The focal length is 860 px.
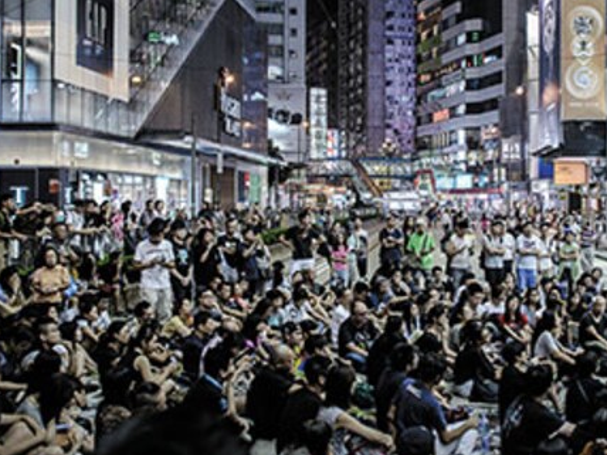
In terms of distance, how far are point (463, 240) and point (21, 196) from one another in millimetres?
20781

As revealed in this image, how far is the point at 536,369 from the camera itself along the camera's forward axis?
6.53 metres

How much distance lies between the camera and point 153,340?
9554 millimetres

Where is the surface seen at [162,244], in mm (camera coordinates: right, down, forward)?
(-2279, 256, 14615)

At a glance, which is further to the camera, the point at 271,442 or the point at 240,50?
the point at 240,50

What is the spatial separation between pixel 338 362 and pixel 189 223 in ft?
79.6

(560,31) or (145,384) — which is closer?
(145,384)

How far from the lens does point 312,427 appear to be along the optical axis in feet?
18.0

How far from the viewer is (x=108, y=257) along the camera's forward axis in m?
20.8

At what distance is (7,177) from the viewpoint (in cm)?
3504

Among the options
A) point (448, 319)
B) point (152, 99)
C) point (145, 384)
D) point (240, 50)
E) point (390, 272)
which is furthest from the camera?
point (240, 50)

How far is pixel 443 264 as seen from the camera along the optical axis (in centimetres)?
2989

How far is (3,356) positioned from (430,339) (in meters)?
4.39

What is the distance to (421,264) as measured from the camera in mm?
22771

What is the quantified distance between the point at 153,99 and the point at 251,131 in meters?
25.6

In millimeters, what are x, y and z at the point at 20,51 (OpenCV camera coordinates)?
(-11015, -6966, 35028)

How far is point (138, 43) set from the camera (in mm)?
47255

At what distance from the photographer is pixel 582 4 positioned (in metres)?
57.6

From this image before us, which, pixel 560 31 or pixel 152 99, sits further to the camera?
pixel 560 31

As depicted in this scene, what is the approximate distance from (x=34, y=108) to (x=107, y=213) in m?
13.7

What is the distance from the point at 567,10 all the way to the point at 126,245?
4480cm

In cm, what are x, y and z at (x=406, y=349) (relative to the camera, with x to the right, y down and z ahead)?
(98, 115, 818)

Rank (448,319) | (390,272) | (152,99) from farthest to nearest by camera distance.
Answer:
(152,99), (390,272), (448,319)
